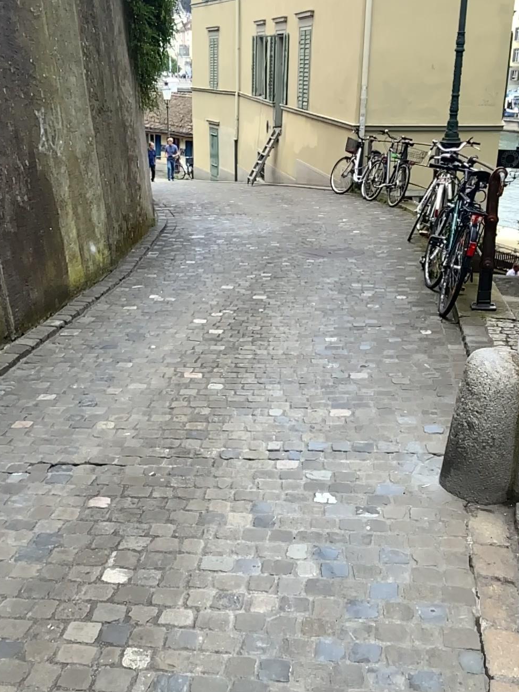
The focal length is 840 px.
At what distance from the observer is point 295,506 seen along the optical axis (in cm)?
315

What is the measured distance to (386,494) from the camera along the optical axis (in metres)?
3.23

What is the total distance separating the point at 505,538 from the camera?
9.53 ft

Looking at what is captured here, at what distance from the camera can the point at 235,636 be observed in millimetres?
2377

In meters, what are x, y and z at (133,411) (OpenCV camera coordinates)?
(-0.62, 0.32, 4.14)

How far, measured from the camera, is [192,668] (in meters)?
2.24

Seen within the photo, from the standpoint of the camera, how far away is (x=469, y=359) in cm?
321

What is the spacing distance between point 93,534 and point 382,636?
111 centimetres

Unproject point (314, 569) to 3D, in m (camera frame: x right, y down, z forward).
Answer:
(0.18, 0.73, 2.72)

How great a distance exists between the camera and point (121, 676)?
2.21 m

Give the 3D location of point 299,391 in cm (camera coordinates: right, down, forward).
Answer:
(21, 24, 437)

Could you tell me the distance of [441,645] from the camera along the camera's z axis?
2341 mm

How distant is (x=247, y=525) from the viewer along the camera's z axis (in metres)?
3.01
